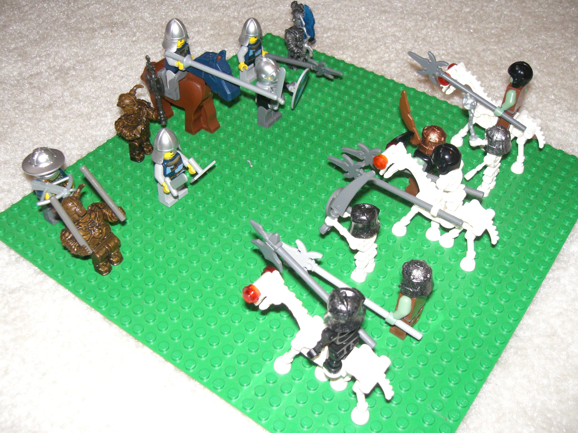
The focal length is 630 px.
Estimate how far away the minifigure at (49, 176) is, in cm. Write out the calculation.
Edges: (32, 150), (59, 219)
Real size: about 3.8 cm
Apparent size = sqrt((59 - 32)^2 + (219 - 150)^2) = 74 px
Distance = focal length * real size / apparent size = 630 * 3.8 / 74 = 32.4 cm
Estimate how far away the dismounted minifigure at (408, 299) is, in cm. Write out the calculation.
Edges: (422, 260), (401, 339)
Real size: about 3.6 cm
Apparent size = sqrt((422 - 401)^2 + (339 - 260)^2) = 82 px
Distance = focal length * real size / apparent size = 630 * 3.6 / 82 = 27.7 cm
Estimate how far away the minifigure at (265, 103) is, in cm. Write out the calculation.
Edges: (267, 57), (268, 127)
Real size: about 4.3 cm
Apparent size = sqrt((268 - 267)^2 + (127 - 57)^2) = 70 px
Distance = focal length * real size / apparent size = 630 * 4.3 / 70 = 38.7 cm
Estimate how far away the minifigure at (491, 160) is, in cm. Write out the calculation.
Edges: (505, 127), (477, 188)
Real size: about 3.7 cm
Apparent size = sqrt((505 - 477)^2 + (188 - 127)^2) = 67 px
Distance = focal length * real size / apparent size = 630 * 3.7 / 67 = 34.8 cm
